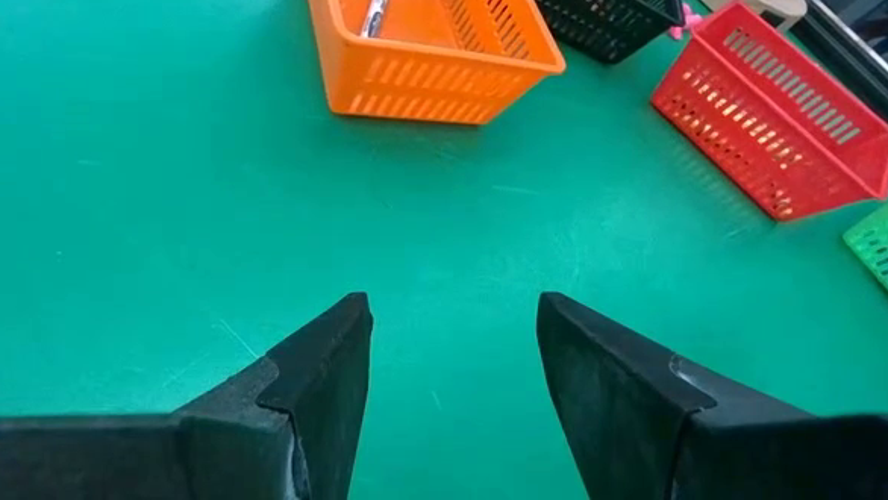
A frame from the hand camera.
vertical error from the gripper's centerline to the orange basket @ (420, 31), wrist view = 7 centimetres up
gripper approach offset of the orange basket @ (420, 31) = 22 centimetres
